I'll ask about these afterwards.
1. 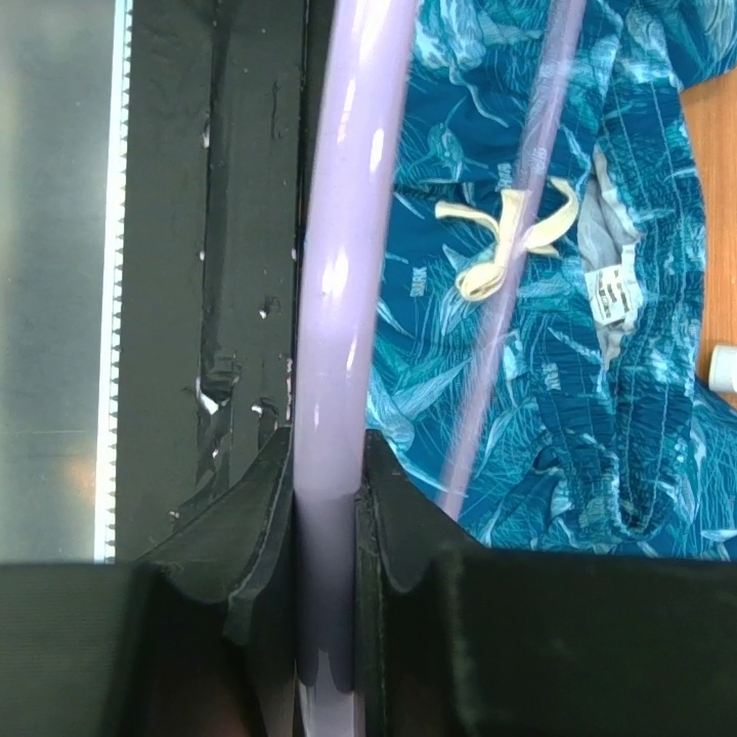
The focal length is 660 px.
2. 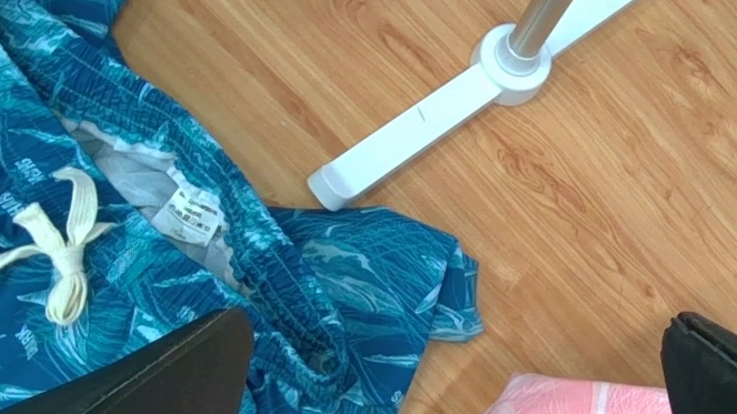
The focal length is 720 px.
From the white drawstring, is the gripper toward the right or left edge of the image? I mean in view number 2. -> right
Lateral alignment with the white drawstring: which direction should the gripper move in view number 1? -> right
